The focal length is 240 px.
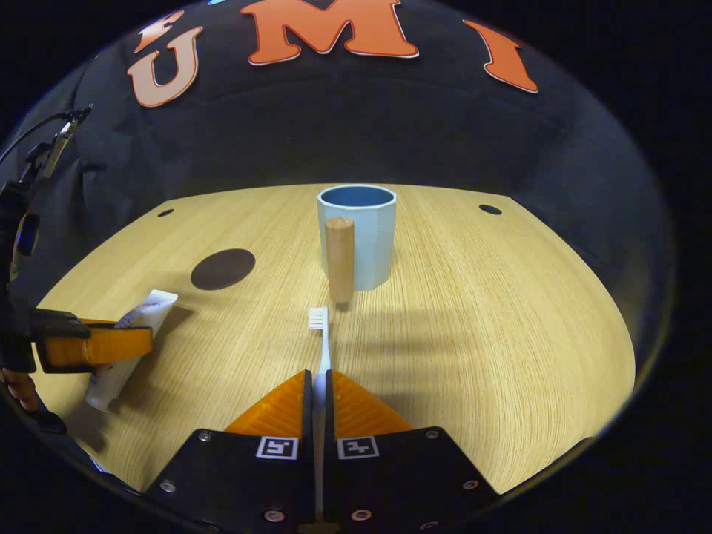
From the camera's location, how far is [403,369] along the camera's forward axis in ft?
0.598

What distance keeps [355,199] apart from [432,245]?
0.495 feet

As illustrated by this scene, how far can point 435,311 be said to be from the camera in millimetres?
236

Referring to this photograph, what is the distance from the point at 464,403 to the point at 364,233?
18.9 cm

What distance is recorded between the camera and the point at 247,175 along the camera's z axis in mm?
570

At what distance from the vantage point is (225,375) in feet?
0.558

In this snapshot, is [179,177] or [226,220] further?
[179,177]

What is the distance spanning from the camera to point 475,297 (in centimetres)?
25.2

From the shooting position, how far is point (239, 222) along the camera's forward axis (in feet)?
1.409

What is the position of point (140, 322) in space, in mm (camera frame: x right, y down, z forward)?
(-198, 59, 149)

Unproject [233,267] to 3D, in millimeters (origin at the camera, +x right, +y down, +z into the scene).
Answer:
(-172, 0, 305)

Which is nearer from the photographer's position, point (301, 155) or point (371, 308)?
point (371, 308)

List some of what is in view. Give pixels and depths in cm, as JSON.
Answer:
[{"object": "wooden handle", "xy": [341, 259], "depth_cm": 19.8}]

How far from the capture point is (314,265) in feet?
1.006

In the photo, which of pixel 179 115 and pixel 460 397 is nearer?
pixel 460 397

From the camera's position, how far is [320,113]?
434 millimetres

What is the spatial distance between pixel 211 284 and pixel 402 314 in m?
0.243

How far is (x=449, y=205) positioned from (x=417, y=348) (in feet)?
1.300
